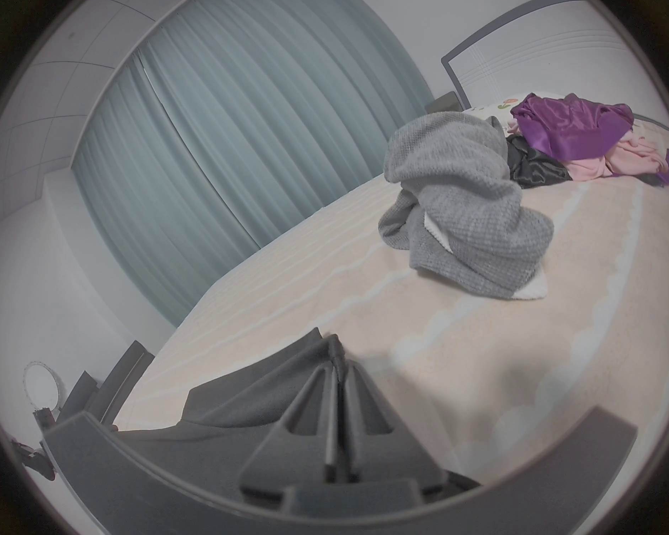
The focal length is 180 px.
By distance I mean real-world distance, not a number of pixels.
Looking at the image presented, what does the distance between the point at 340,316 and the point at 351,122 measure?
1.300m

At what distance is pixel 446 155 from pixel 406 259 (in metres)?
0.110

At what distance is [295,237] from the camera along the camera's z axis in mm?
674

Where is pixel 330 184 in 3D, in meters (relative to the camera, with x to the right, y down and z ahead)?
(-0.026, -0.558, 1.189)

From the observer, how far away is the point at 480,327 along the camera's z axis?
0.094 m

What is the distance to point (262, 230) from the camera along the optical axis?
1308 mm

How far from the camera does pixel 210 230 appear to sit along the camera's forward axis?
129.4 cm

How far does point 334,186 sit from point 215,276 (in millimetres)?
1267

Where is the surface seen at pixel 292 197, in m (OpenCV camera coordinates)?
(-0.287, -0.482, 1.211)

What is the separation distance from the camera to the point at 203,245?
4.426 feet

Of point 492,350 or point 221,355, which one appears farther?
point 221,355

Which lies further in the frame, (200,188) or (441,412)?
(200,188)

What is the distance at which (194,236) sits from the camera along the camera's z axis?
1.311 metres

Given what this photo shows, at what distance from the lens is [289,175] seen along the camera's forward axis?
114.7cm

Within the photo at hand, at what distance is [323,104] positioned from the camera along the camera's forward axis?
0.949m

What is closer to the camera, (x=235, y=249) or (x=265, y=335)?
(x=265, y=335)

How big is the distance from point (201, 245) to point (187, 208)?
328 millimetres

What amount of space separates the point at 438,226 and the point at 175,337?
92.2 centimetres

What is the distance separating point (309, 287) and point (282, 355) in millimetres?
126

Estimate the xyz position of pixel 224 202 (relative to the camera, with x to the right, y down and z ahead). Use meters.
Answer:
(-0.812, -0.479, 1.204)

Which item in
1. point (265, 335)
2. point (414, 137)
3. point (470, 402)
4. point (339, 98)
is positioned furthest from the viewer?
point (339, 98)

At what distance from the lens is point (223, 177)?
111.8 centimetres

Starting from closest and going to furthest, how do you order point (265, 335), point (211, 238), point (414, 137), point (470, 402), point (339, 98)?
1. point (470, 402)
2. point (414, 137)
3. point (265, 335)
4. point (339, 98)
5. point (211, 238)
